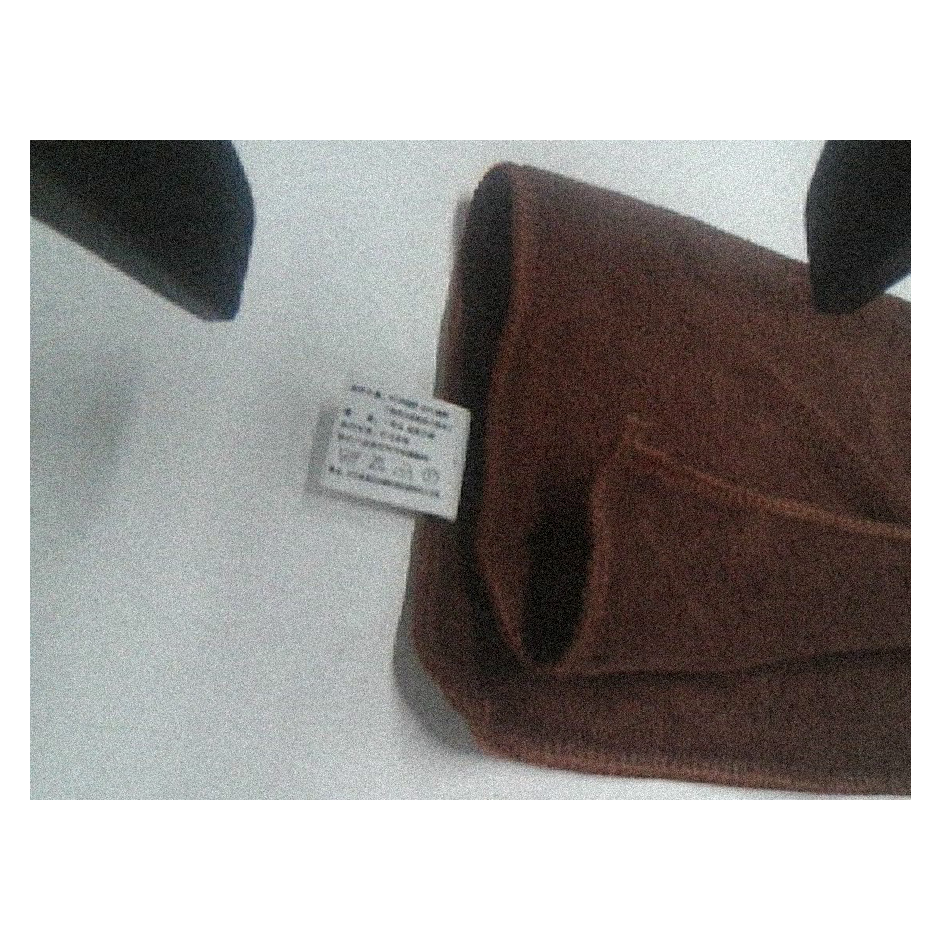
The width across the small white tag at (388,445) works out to 1.1 inches.
